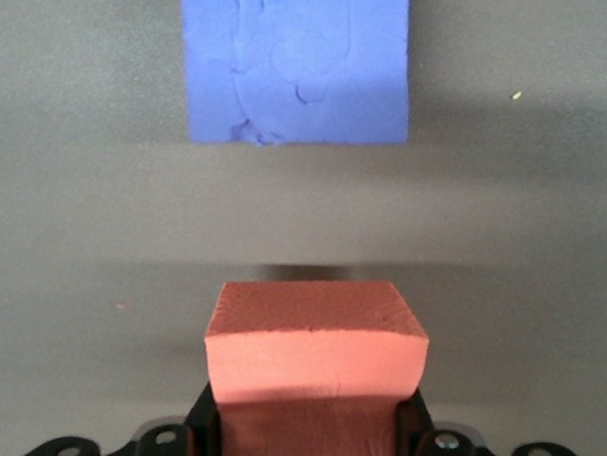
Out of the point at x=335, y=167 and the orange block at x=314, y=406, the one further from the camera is the point at x=335, y=167.
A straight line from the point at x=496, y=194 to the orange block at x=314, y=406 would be 0.11 m long.
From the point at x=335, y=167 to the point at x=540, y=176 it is 0.08 m.
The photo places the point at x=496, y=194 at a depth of 0.20 m.
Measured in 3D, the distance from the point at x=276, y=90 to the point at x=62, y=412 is 0.19 m.
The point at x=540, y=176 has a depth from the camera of 0.20 m.
